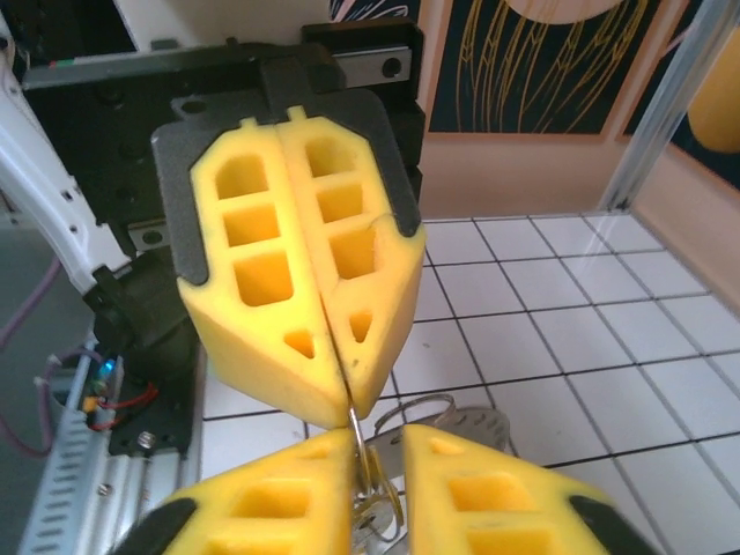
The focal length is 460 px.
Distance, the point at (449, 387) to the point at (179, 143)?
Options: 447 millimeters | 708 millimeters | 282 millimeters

447 millimeters

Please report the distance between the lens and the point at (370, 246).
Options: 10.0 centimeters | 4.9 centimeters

10.0 centimeters

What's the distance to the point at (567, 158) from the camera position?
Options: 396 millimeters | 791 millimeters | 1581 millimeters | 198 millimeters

791 millimeters

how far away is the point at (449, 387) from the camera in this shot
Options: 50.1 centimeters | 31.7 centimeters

50.1 centimeters

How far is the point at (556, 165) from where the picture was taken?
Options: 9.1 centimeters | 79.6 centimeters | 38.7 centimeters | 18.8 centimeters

79.6 centimeters

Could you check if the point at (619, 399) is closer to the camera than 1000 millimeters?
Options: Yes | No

Yes

